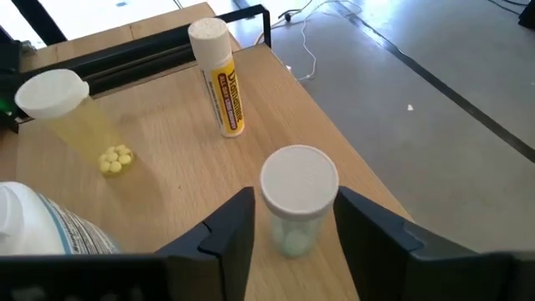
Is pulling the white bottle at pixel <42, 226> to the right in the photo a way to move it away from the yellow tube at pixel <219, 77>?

no

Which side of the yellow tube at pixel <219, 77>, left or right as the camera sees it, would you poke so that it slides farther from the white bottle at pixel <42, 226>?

left

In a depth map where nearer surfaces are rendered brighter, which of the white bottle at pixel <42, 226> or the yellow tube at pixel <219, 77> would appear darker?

the yellow tube

